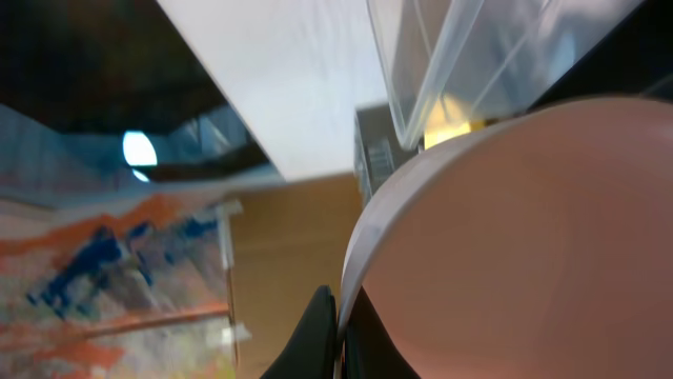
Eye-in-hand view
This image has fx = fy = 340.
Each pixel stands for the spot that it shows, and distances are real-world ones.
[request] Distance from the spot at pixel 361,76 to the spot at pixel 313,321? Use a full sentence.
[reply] The spot at pixel 361,76 lies at a distance from the spot at pixel 313,321 of about 70 cm.
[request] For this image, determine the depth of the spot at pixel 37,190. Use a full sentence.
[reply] The distance from the camera to the spot at pixel 37,190 is 131 cm.
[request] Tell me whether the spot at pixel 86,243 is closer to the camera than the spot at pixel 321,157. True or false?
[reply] False
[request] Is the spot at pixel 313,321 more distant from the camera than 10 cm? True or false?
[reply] False
